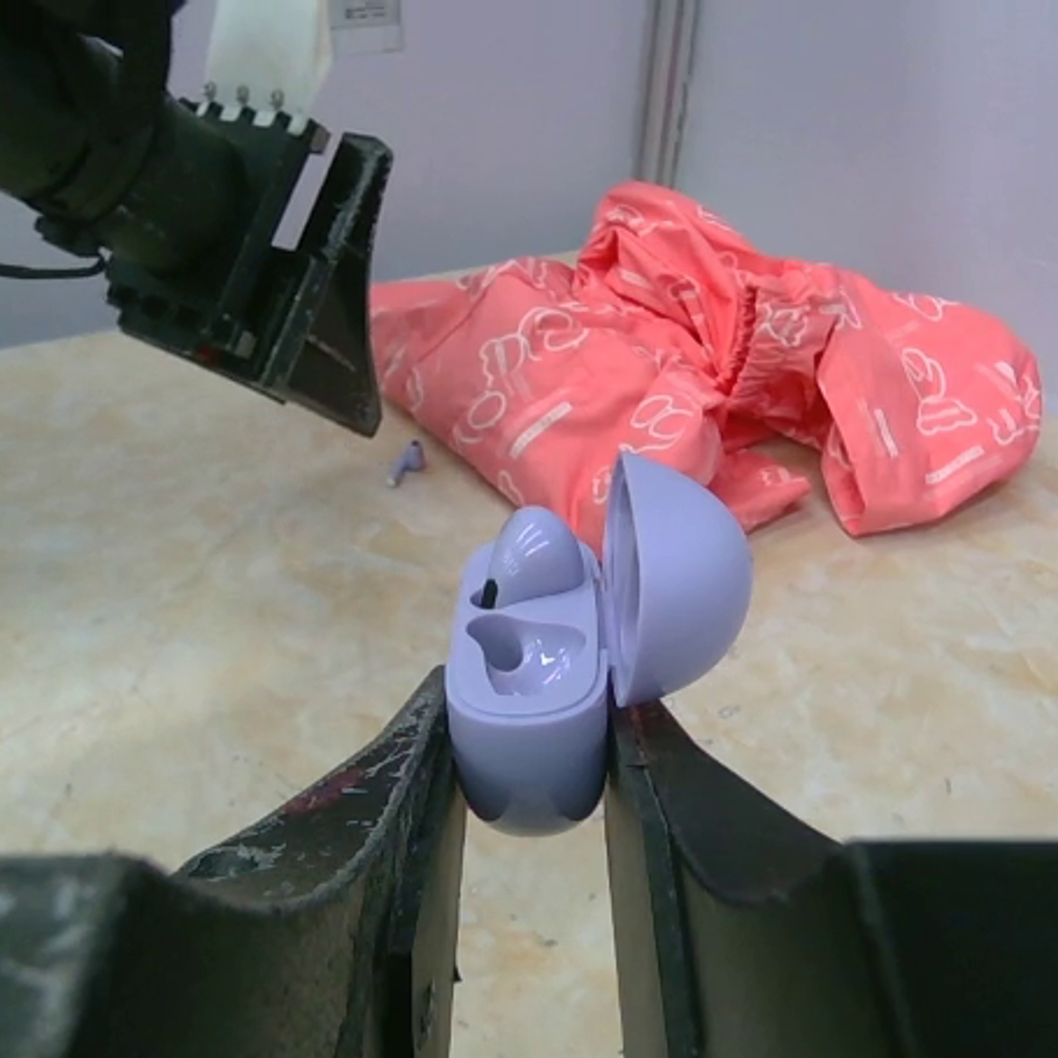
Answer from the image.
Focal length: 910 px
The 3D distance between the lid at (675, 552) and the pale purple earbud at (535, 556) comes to 0.025 metres.
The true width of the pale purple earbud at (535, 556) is 0.013 metres.
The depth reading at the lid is 0.109 metres.
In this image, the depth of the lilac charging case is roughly 0.118 metres.
